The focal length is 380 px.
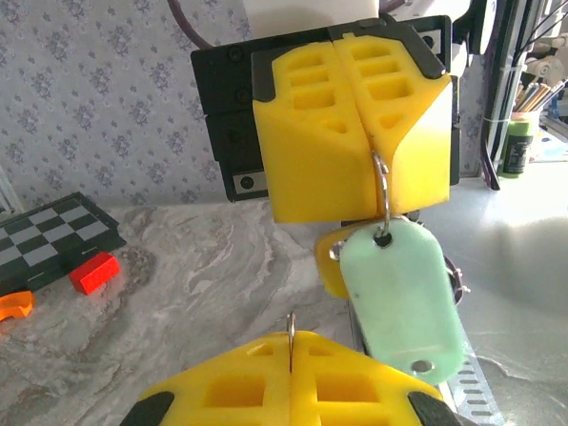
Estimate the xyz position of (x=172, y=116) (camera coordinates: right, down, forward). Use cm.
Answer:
(-21.5, -18.6, 72.2)

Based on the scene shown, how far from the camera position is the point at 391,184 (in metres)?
0.080

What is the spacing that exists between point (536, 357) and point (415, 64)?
1.386 ft

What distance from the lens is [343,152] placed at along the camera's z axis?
0.080 m

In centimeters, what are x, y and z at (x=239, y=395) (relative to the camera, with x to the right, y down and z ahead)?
(-0.9, 3.5, 7.2)

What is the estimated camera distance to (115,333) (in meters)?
0.468

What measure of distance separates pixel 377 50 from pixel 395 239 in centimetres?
6.0

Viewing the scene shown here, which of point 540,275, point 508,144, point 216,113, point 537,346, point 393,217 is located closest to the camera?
point 393,217

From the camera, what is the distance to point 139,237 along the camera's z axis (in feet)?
2.115

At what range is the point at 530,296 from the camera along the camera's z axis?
466mm

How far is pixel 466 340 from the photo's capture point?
42.1 cm

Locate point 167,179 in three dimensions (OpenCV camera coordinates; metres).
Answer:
(-0.249, -0.071, 0.796)

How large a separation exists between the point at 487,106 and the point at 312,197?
0.702 m

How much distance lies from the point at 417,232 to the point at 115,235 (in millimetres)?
607

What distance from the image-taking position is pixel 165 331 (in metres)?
0.465

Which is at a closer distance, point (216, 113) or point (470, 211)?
point (216, 113)

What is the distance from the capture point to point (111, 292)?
53.3 centimetres

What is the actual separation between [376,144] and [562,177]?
805mm

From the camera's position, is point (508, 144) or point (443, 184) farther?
point (508, 144)

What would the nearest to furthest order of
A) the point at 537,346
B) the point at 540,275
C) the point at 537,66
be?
1. the point at 537,346
2. the point at 540,275
3. the point at 537,66

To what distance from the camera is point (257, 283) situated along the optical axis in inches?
20.72

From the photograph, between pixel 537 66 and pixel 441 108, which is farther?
pixel 537 66

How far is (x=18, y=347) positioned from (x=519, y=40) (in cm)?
84.3
